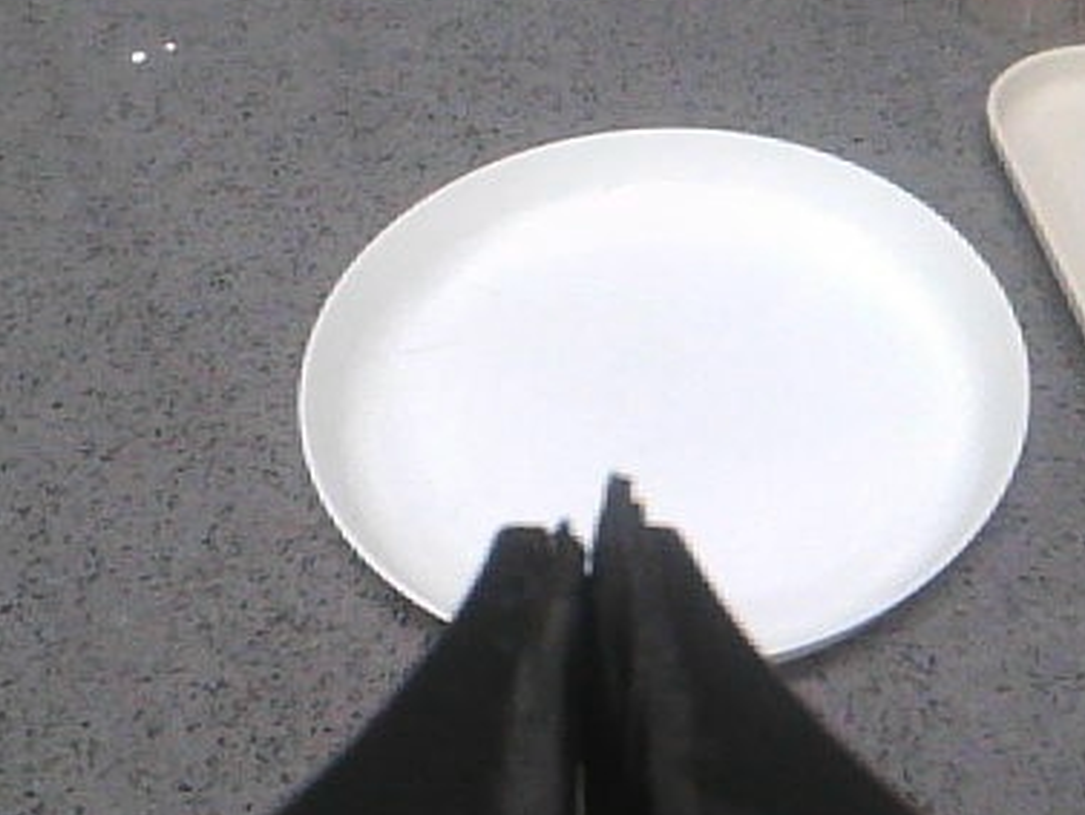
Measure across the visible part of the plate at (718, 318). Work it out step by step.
Real size: about 18.4 cm
Edge pixels: (308, 339), (1022, 426)
Size in the image = sqrt((1022 - 308)^2 + (426 - 339)^2) = 719 px
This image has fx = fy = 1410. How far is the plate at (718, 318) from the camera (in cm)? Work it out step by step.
Depth = focal length * real size / size in the image = 1410 * 18.4 / 719 = 36.1 cm
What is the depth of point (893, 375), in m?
0.378
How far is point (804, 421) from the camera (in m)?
0.370
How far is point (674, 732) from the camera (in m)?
0.084
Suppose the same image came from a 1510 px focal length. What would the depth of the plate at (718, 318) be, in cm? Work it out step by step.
Depth = focal length * real size / size in the image = 1510 * 18.4 / 719 = 38.6 cm
